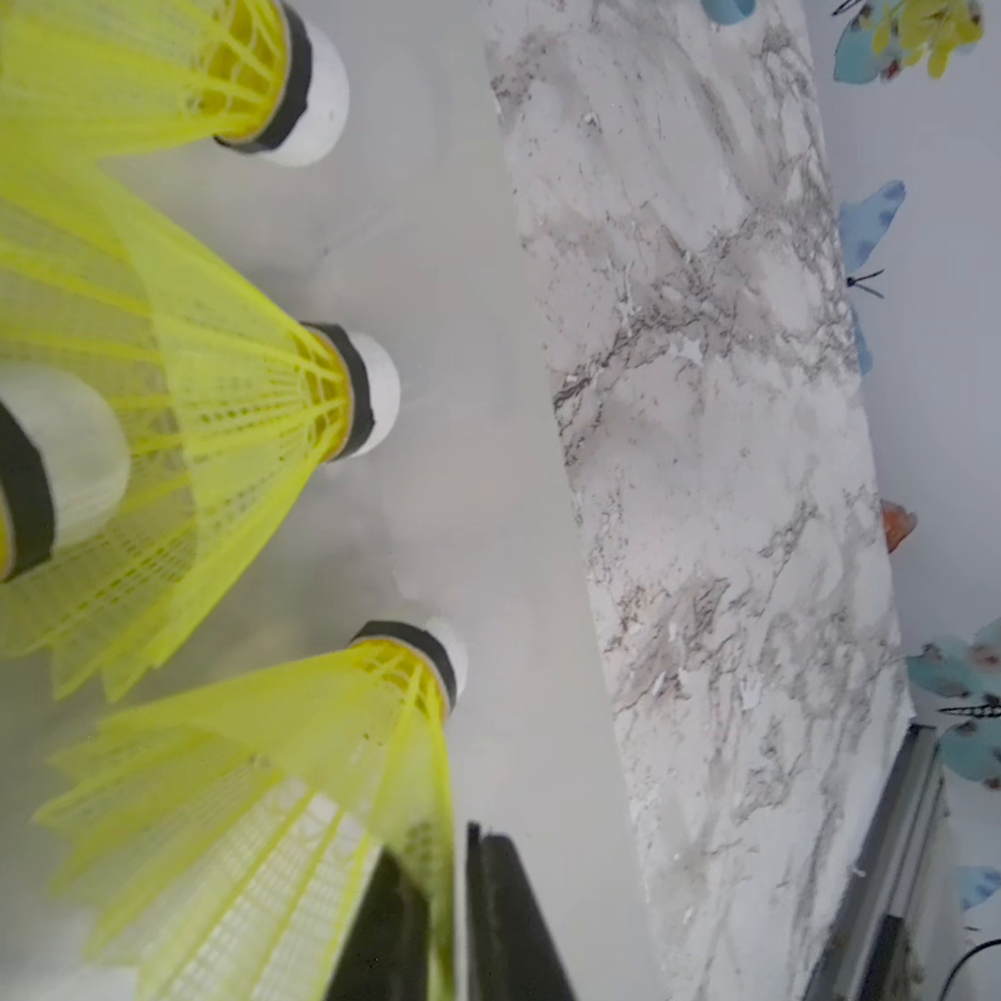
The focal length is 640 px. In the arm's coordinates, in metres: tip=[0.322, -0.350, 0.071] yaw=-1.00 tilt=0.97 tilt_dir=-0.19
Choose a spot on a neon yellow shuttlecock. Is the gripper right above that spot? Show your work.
Neon yellow shuttlecock: pixel (110, 32)
Spot straight below the gripper: (335, 817)
Gap right in the picture ≈ -0.049 m
Gap up in the picture ≈ 0.110 m
Picture right, in the arm's axes = (cos(yaw), sin(yaw)) = (cos(-1.00), sin(-1.00)) = (0.540, -0.841)
Picture up, in the arm's axes = (-sin(yaw), cos(yaw)) = (0.841, 0.540)
Move = gap right × picture right + gap up × picture up = -0.049 × (0.540, -0.841) + 0.110 × (0.841, 0.540) = (0.066, 0.101) m
New position = tip + move = (0.322, -0.350) + (0.066, 0.101) = (0.388, -0.249) m
Distance to move = √(0.066² + 0.101²) = 0.121 m
Lined up (within 0.02 m)? 0.121 ≥ 0.02, so no
